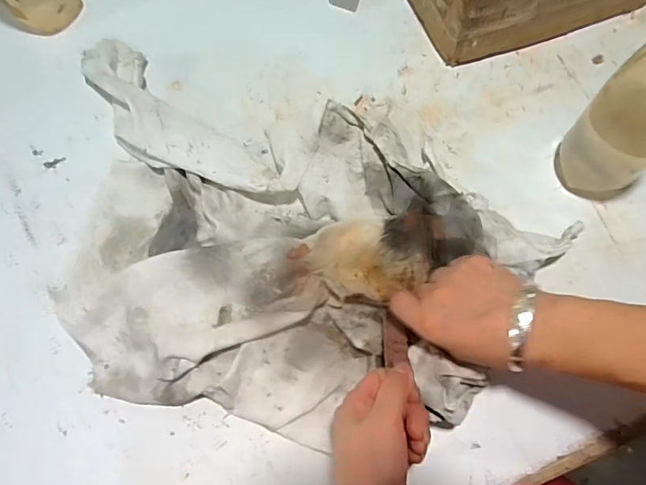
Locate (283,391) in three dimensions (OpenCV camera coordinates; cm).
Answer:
(-3.2, 12.4, 38.3)

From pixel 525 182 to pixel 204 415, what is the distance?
14.79 inches

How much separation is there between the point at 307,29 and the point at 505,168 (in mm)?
271

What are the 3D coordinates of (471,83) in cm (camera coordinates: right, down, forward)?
(16.2, -17.2, 49.3)

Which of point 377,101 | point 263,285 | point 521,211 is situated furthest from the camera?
point 377,101

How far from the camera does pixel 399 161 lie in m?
0.433

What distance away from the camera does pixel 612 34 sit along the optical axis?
0.510m

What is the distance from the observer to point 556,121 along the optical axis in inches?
18.50

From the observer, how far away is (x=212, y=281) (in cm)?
40.9

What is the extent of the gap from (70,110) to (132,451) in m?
0.345

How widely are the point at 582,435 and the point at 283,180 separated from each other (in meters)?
0.340

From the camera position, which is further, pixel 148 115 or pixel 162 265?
pixel 148 115

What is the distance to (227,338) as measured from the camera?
384 millimetres

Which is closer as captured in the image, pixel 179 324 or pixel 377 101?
pixel 179 324

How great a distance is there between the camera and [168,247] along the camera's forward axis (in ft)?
1.387

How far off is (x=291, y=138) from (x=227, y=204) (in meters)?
0.088

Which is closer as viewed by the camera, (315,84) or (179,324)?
(179,324)

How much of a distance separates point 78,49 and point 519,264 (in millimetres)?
509

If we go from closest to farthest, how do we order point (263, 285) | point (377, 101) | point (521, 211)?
point (263, 285) → point (521, 211) → point (377, 101)

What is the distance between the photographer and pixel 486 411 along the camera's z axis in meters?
0.379

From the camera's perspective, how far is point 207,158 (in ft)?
1.468

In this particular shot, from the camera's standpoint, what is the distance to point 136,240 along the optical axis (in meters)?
0.454

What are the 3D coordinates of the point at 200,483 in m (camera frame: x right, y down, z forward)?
(-0.101, 0.200, 0.383)
